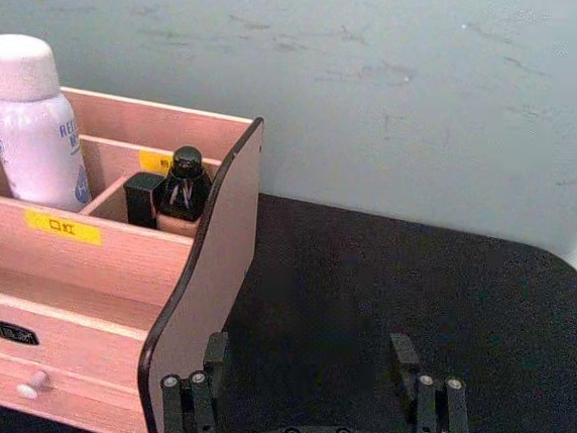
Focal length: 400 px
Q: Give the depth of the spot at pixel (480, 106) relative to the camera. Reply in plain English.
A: Relative to the camera, the spot at pixel (480, 106) sits at a depth of 15.1 inches.
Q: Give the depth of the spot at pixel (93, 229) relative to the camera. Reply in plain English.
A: Relative to the camera, the spot at pixel (93, 229) sits at a depth of 9.2 inches.
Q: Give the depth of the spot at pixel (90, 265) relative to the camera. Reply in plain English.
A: Relative to the camera, the spot at pixel (90, 265) sits at a depth of 10.0 inches.
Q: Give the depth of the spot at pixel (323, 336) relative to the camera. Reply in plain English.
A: Relative to the camera, the spot at pixel (323, 336) sits at a depth of 12.3 inches.
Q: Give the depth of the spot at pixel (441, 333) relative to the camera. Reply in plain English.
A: Relative to the camera, the spot at pixel (441, 333) sits at a depth of 13.0 inches.
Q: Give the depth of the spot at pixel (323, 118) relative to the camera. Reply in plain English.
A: Relative to the camera, the spot at pixel (323, 118) sits at a depth of 16.5 inches.
